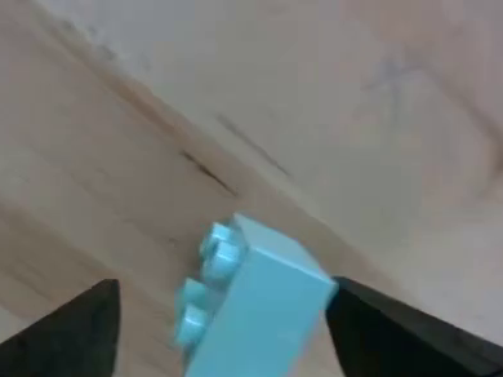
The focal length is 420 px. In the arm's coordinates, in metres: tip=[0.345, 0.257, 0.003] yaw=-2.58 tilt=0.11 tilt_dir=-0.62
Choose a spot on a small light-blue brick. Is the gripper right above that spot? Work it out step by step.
Small light-blue brick: at (248, 310)
Going straight down, the gripper lands at: (234, 302)
Gap right in the picture ~ 0.001 m
Gap up in the picture ~ 0.010 m
Picture right, in the arm's axes = (cos(yaw), sin(yaw)) = (cos(-2.58), sin(-2.58)) = (-0.846, -0.533)
Picture up, in the arm's axes = (-sin(yaw), cos(yaw)) = (0.533, -0.846)
Move = gap right * picture right + gap up * picture up = 0.001 * (-0.846, -0.533) + 0.010 * (0.533, -0.846) = (0.004, -0.009) m
New position = tip + move = (0.345, 0.257) + (0.004, -0.009) = (0.349, 0.248) m
Length of the move = sqrt(0.004**2 + (-0.009)**2) = 0.010 m
Lined up (within 0.02 m)? 0.010 < 0.02, so yes
